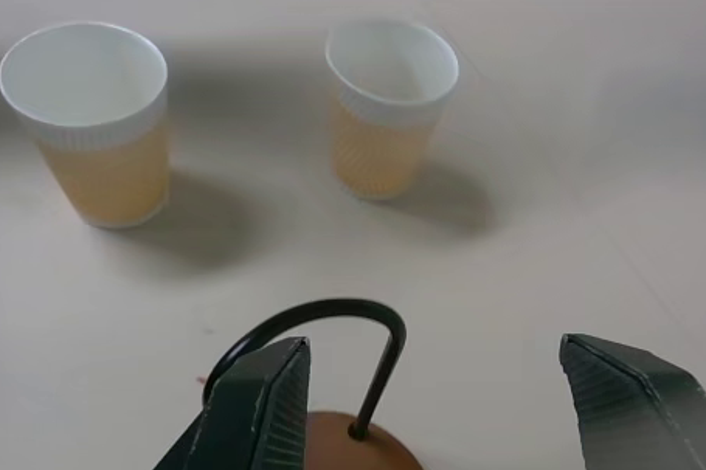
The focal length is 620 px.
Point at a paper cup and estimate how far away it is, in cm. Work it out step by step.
Pixel: (84, 82)
Endpoints: (44, 155), (166, 77)
Size in pixels = √((166 − 44)² + (155 − 77)²) = 145 px
Physical size ≈ 6.7 cm
Distance = focal length × physical size ÷ size in pixels = 620 × 6.7 ÷ 145 = 28.6 cm
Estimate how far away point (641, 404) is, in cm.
7.6
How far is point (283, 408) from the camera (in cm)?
8.0
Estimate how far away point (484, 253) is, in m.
0.369
